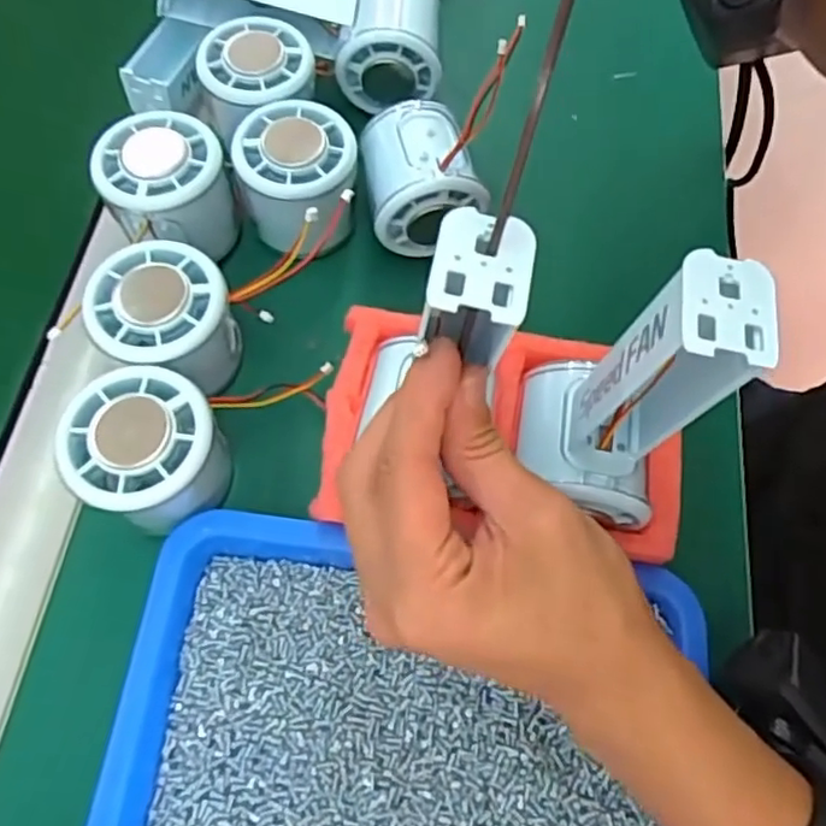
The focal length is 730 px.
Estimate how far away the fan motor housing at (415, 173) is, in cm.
36.3
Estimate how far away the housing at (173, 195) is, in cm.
35.2
